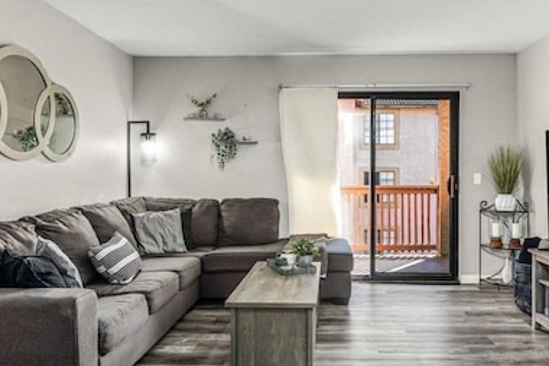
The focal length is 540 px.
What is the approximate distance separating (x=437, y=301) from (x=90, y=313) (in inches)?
131

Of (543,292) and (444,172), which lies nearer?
(543,292)

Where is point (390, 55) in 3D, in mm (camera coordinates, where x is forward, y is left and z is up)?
(5804, -1254, 1356)

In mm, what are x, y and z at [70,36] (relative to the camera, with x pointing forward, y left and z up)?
(4685, 1679, 1198)

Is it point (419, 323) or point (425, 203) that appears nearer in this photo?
point (419, 323)

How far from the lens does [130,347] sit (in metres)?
3.16

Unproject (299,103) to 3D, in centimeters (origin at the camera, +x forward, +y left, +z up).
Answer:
(591, -28, 85)

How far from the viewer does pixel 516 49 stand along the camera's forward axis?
18.2 feet

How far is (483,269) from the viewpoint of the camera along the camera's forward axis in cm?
573

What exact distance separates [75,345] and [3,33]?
2283 mm

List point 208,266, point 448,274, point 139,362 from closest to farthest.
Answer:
point 139,362, point 208,266, point 448,274

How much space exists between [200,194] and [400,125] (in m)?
2.49

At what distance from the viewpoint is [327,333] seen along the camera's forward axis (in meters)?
3.96

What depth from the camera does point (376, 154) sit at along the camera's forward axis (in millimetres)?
6091

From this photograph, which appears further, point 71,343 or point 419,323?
point 419,323

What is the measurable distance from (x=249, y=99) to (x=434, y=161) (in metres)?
2.34

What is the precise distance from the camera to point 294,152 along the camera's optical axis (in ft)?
19.4

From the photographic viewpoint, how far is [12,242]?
3154 mm

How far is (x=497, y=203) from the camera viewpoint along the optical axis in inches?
213

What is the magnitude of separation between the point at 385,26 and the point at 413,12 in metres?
0.43

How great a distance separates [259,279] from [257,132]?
2694 mm

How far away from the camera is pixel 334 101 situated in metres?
5.87

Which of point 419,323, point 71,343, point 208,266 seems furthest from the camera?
point 208,266
